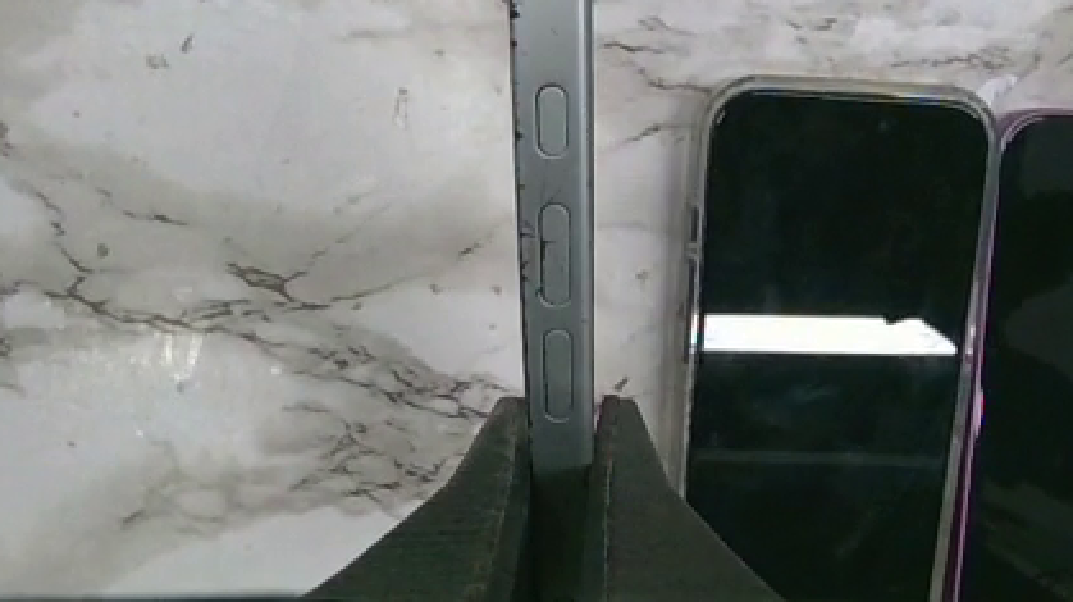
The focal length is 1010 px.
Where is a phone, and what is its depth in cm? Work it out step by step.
Pixel: (836, 193)
Edge pixels: (685, 327), (971, 354)
Apparent span = sqrt((971 - 685)**2 + (354 - 327)**2) = 287 px
Real span ~ 7.5 cm
Depth = focal length * real span / apparent span = 1010 * 7.5 / 287 = 26.4 cm
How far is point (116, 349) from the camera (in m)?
0.236
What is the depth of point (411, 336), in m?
0.245
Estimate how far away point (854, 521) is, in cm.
26.3
